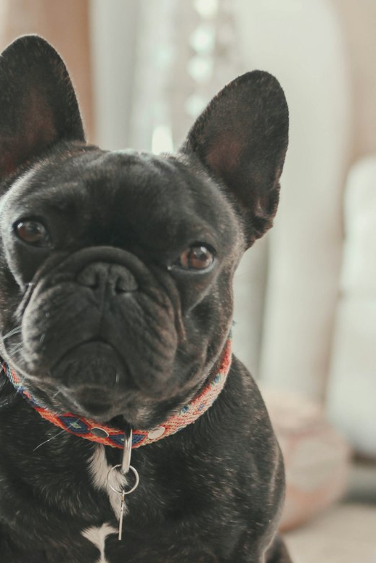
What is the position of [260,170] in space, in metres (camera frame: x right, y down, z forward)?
(0.07, -0.11, 1.05)

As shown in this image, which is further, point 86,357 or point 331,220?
point 331,220

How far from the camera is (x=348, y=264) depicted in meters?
2.44

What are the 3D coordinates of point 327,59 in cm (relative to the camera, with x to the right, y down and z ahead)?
(34, -54, 250)

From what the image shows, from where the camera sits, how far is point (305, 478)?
81.9 inches

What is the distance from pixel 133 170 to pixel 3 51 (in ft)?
0.66

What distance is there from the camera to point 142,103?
3384 mm

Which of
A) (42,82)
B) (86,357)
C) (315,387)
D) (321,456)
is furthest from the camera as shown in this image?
(315,387)

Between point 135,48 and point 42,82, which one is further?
point 135,48

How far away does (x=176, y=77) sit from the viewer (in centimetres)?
327

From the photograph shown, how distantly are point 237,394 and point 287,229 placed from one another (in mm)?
1573

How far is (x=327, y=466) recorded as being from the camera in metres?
2.15

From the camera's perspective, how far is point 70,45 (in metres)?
3.35

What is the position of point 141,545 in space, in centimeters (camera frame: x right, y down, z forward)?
(-4, 25, 96)

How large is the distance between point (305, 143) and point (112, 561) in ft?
5.61

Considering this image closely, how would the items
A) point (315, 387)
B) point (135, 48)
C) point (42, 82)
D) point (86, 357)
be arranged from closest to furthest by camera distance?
point (86, 357)
point (42, 82)
point (315, 387)
point (135, 48)

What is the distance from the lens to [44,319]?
845 millimetres

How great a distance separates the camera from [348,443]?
2320mm

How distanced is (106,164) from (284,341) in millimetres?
1704

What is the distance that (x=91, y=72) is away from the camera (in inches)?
135

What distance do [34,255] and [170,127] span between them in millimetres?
2419

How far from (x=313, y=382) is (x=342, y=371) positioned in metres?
0.14

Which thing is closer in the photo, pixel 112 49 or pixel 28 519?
pixel 28 519
